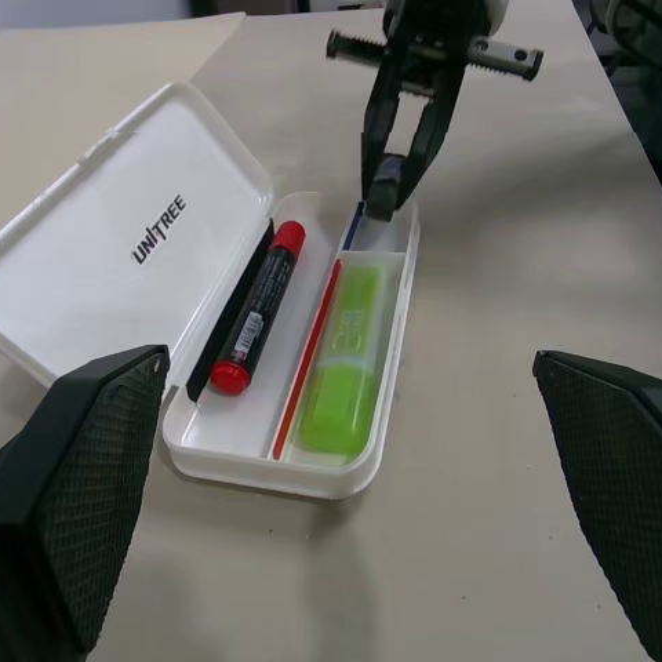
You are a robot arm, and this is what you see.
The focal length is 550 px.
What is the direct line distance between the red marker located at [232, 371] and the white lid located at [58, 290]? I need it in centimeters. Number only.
7.6
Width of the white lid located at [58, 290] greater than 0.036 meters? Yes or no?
Yes
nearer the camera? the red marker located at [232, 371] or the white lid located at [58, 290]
white lid
